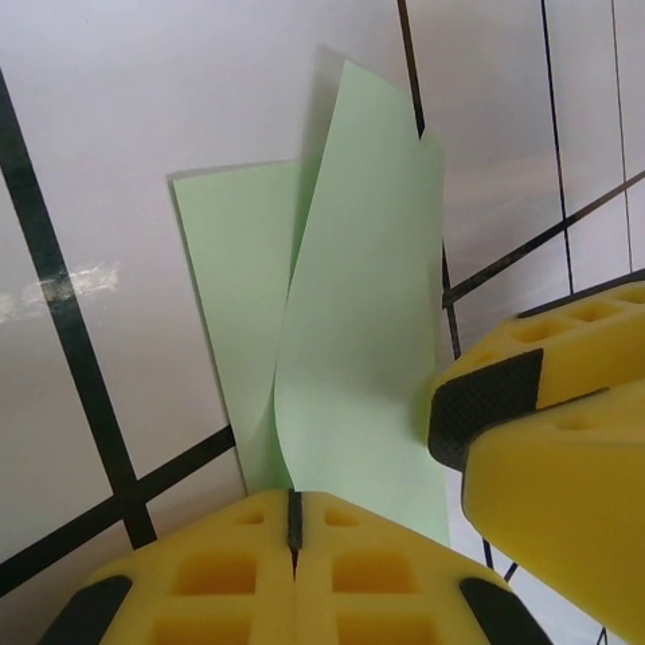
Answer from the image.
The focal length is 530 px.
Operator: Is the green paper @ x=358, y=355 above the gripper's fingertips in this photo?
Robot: Yes.
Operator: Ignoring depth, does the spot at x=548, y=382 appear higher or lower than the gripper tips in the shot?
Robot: In the shot, the spot at x=548, y=382 appears higher than the gripper tips.
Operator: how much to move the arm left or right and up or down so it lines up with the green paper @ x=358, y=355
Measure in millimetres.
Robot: I'd say 14 mm to the right and 15 mm up.
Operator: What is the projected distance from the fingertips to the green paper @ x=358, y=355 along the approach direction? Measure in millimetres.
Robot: About 33 mm along the axis.
